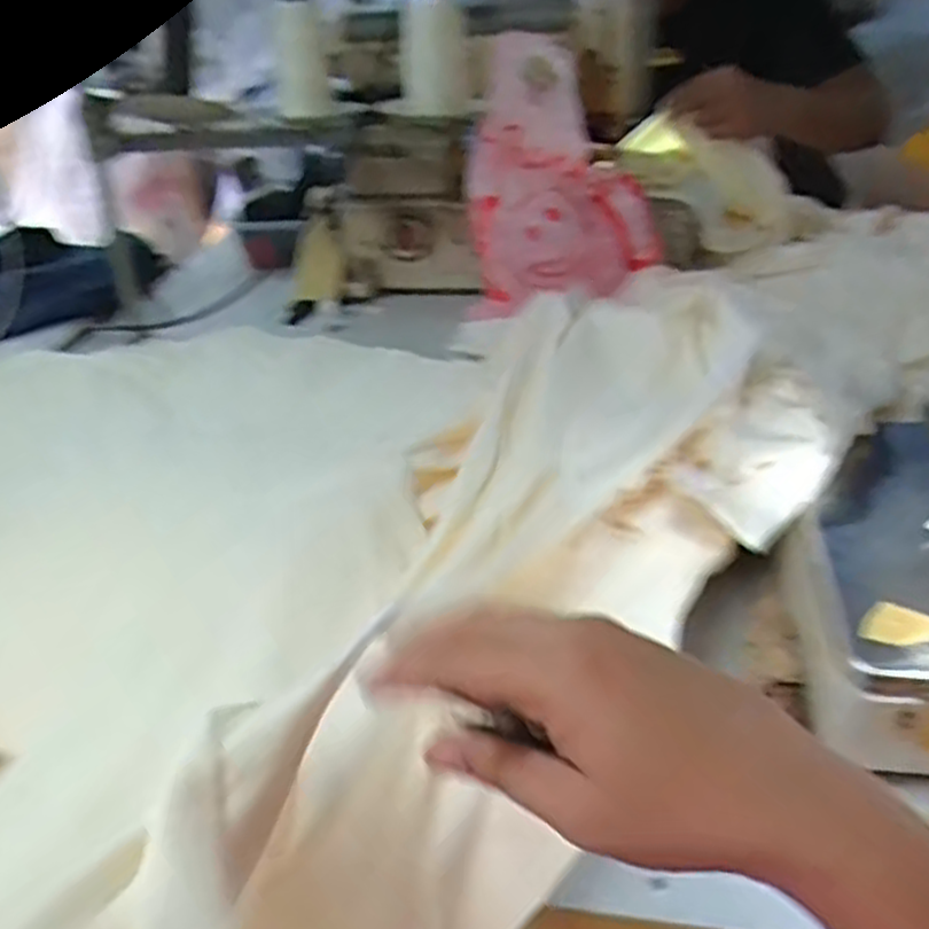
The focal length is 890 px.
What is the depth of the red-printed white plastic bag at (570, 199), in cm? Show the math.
Opposite edges: (510, 32), (510, 314)
Actual span ≈ 29.8 cm
Span in pixels = 314 − 32 = 282 px
Distance = focal length × actual span ÷ span in pixels = 890 × 29.8 ÷ 282 = 94.0 cm
